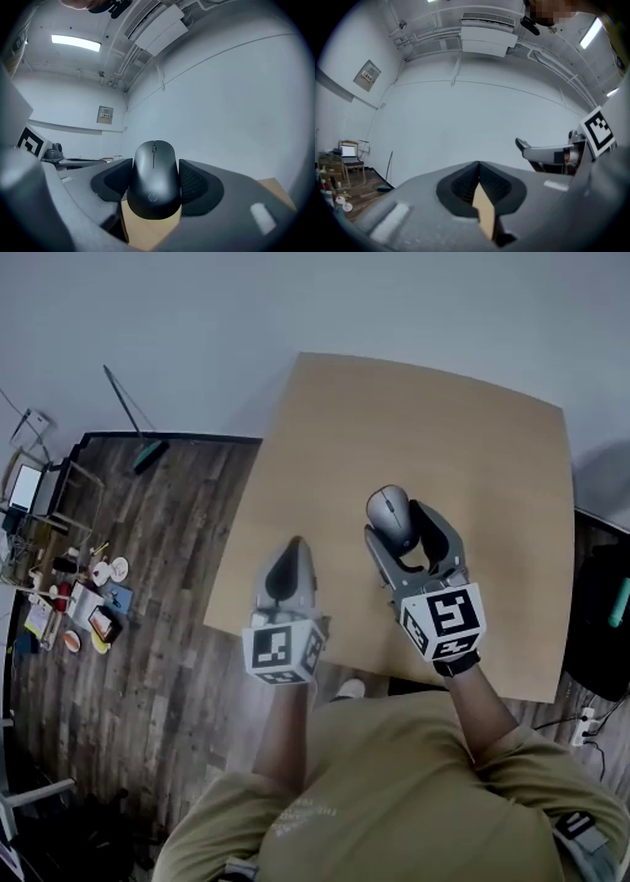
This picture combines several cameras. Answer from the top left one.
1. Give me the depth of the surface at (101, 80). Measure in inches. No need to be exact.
Roughly 71 in.
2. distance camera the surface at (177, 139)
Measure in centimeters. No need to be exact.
Approximately 90 cm.
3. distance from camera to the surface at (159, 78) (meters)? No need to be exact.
1.22 m.
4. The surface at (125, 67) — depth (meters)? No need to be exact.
It's 1.59 m away.
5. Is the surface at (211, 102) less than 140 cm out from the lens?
yep
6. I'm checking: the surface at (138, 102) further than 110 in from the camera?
nope
